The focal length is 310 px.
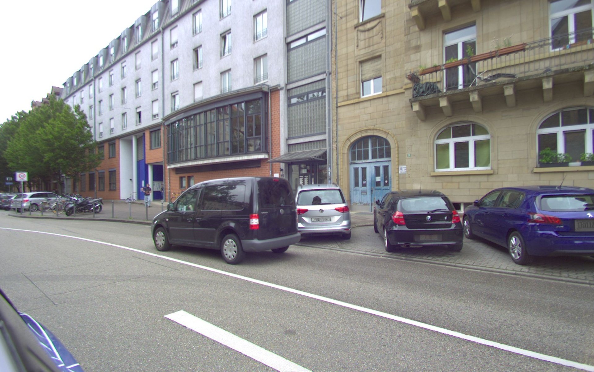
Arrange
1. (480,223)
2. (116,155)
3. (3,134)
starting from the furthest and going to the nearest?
(3,134) > (116,155) > (480,223)

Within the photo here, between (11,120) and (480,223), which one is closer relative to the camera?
(480,223)

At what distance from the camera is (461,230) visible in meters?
6.71

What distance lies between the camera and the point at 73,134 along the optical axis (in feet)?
104

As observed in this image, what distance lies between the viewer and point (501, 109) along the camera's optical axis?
11.0 meters

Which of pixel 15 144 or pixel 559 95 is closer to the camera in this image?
pixel 559 95

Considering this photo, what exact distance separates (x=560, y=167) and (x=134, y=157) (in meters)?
34.3

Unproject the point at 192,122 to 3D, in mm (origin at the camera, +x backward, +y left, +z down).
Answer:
(-25447, 8264, -4991)

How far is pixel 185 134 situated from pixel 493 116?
66.2 feet

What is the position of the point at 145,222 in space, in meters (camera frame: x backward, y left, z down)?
(-15.27, 7.27, 1.81)

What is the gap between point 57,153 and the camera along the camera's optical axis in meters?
31.6

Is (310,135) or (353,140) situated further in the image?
(310,135)

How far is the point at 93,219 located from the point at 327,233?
15048 mm

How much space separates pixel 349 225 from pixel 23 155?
4245 centimetres

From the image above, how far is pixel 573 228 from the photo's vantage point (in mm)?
5272

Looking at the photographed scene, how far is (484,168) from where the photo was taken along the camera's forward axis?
457 inches

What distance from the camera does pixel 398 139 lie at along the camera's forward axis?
45.6 ft

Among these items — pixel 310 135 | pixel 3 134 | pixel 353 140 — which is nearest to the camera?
pixel 353 140

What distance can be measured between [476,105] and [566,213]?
694 centimetres

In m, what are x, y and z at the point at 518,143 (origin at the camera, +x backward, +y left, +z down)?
(-10.70, -7.85, -1.38)

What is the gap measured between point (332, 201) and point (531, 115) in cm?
767

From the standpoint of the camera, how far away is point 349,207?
28.5 feet

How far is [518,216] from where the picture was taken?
20.2ft
